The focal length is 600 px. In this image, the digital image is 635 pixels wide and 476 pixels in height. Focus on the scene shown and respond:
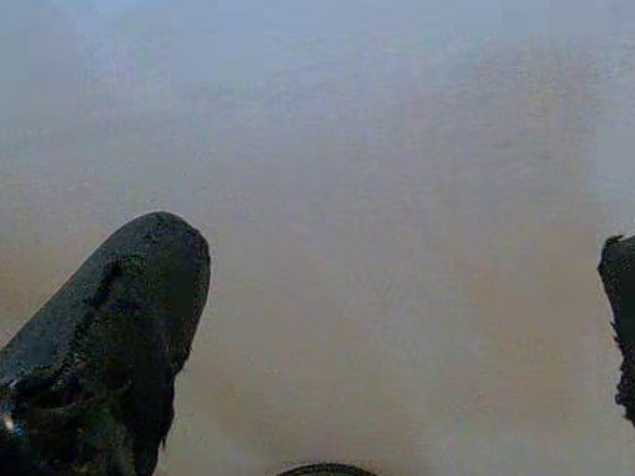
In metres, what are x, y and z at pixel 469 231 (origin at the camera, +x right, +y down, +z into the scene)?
(0.077, -0.003, 0.297)

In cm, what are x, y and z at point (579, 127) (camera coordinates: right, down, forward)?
(10.5, -4.4, 23.1)

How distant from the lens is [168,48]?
25.4 cm

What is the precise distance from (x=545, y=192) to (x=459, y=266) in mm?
73

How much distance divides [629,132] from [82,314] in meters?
0.221

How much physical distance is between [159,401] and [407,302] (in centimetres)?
29.0

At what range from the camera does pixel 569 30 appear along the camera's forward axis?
20.1 centimetres

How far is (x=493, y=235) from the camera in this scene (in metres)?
0.295

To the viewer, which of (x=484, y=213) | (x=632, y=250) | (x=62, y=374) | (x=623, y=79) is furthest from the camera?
(x=484, y=213)

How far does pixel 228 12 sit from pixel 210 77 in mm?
37

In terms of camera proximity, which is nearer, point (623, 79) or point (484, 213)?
point (623, 79)

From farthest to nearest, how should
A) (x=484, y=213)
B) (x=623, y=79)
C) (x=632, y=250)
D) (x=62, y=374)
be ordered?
1. (x=484, y=213)
2. (x=623, y=79)
3. (x=632, y=250)
4. (x=62, y=374)

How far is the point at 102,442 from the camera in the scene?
68 mm

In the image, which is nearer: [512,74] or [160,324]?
[160,324]

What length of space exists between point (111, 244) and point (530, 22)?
17.3 centimetres

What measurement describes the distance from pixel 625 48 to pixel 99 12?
0.675 feet

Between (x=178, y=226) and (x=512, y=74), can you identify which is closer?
(x=178, y=226)

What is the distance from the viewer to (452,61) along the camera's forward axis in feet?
0.733

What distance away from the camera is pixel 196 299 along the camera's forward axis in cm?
9.4

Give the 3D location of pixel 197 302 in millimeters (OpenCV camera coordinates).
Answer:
(-18, 10, 94)

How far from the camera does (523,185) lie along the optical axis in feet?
0.863

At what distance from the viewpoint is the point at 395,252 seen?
0.327 metres

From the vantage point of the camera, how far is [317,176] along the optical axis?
297mm
